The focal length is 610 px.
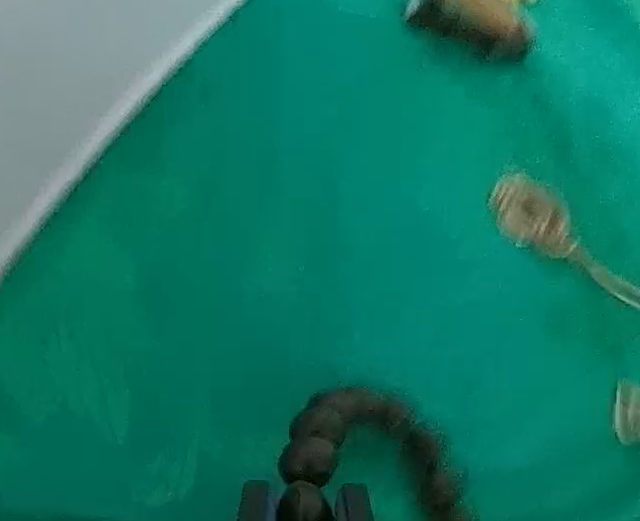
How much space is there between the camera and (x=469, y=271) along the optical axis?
0.729ft

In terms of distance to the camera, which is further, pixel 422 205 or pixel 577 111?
pixel 577 111

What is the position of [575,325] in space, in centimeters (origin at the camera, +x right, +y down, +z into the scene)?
(10.0, 2.3, 22.5)

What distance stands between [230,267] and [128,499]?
0.079m

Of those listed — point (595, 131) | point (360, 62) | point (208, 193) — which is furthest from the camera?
point (595, 131)

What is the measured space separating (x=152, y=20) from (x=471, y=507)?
18.6cm

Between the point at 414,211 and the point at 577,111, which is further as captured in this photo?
the point at 577,111

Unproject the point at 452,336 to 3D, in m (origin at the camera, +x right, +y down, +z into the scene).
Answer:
(0.045, 0.025, 0.203)

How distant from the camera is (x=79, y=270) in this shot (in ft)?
0.582

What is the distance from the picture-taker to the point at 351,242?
0.700 feet

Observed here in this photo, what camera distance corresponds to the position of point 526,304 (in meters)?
0.222

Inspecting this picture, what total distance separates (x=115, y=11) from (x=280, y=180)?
8.7 cm

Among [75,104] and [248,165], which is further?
[248,165]

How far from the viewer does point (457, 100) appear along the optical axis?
28.5 centimetres

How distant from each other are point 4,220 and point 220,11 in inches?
5.99

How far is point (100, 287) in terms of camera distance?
17.6 cm

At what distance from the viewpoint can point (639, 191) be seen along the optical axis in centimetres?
29.5

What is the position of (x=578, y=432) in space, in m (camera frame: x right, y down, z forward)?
(0.092, 0.058, 0.197)

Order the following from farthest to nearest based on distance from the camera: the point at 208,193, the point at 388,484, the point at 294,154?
the point at 294,154, the point at 208,193, the point at 388,484

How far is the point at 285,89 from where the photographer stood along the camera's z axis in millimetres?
252

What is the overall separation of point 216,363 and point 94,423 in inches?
1.53

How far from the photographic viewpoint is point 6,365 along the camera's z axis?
0.505ft
